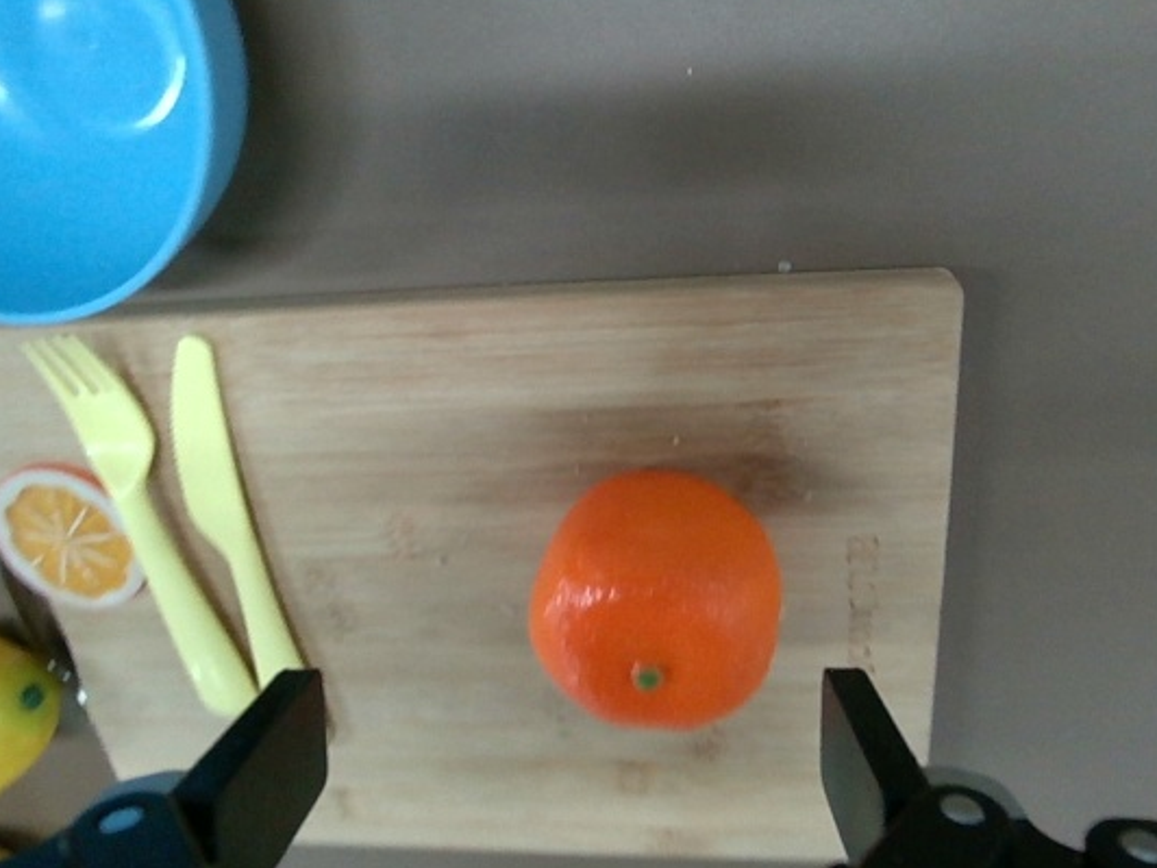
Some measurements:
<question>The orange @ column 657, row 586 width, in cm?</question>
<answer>7 centimeters</answer>
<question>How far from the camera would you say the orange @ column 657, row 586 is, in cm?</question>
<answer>22 centimeters</answer>
